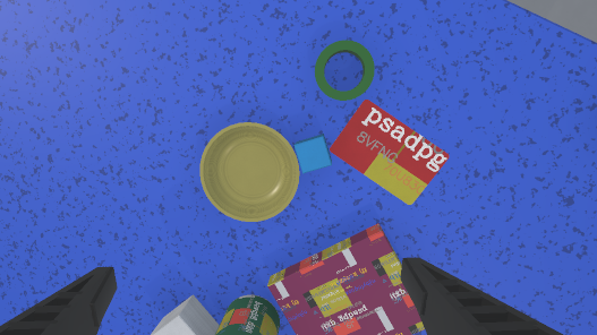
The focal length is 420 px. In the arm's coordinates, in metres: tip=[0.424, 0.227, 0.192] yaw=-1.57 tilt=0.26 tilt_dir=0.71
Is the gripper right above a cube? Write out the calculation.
Cube: pixel (313, 153)
Where the gripper would land: (306, 153)
Offset right in the image: about 0.005 m
Offset up in the image: about 0.000 m
Image right, in the arm's axes = (cos(yaw), sin(yaw)) = (cos(-1.57), sin(-1.57)) = (0.001, -1.000)
Image up, in the arm's axes = (-sin(yaw), cos(yaw)) = (1.000, 0.001)
Move = offset right * image right + offset up * image up = 0.005 * (0.001, -1.000) + 0.000 * (1.000, 0.001) = (0.000, -0.005) m
Target = tip + move = (0.424, 0.227) + (0.000, -0.005) = (0.424, 0.222) m
Length of the move = sqrt(0.000^2 + (-0.005)^2) = 0.005 m
Lined up (within 0.02 m)? 0.005 < 0.02, so yes
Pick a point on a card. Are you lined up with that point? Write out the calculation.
Card: pixel (389, 152)
Where the gripper would land: (306, 153)
Offset right in the image: about 0.069 m
Offset up in the image: about -0.002 m
Image right, in the arm's axes = (cos(yaw), sin(yaw)) = (cos(-1.57), sin(-1.57)) = (0.001, -1.000)
Image up, in the arm's axes = (-sin(yaw), cos(yaw)) = (1.000, 0.001)
Move = offset right * image right + offset up * image up = 0.069 * (0.001, -1.000) + (-0.002) * (1.000, 0.001) = (-0.002, -0.069) m
Target = tip + move = (0.424, 0.227) + (-0.002, -0.069) = (0.422, 0.158) m
Length of the move = sqrt((-0.002)^2 + (-0.069)^2) = 0.069 m
Lined up (within 0.02 m)? 0.069 >= 0.02, so no
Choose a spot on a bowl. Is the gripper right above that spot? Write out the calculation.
Bowl: pixel (249, 172)
Where the gripper would land: (306, 153)
Offset right in the image: about -0.052 m
Offset up in the image: about -0.020 m
Image right, in the arm's axes = (cos(yaw), sin(yaw)) = (cos(-1.57), sin(-1.57)) = (0.001, -1.000)
Image up, in the arm's axes = (-sin(yaw), cos(yaw)) = (1.000, 0.001)
Move = offset right * image right + offset up * image up = -0.052 * (0.001, -1.000) + (-0.020) * (1.000, 0.001) = (-0.020, 0.052) m
Target = tip + move = (0.424, 0.227) + (-0.020, 0.052) = (0.404, 0.279) m
Length of the move = sqrt((-0.020)^2 + 0.052^2) = 0.056 m
Lined up (within 0.02 m)? 0.056 >= 0.02, so no
